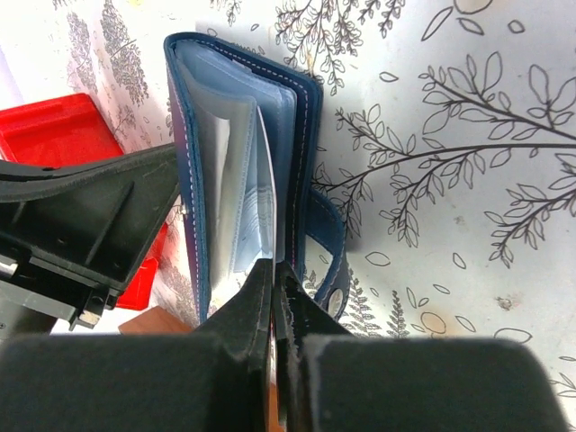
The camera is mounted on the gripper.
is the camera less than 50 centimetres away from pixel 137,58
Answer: Yep
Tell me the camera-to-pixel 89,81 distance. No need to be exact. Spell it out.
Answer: Thirty-two centimetres
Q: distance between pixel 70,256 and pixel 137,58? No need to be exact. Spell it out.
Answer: Twelve centimetres
